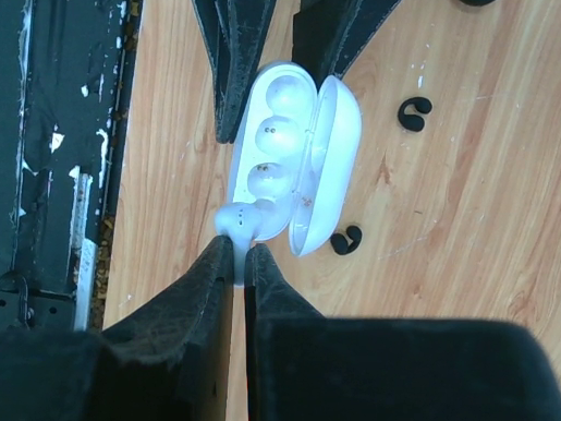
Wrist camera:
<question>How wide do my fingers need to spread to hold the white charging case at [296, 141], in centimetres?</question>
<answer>4.2 centimetres</answer>
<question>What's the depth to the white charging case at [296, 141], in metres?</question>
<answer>0.168 metres</answer>
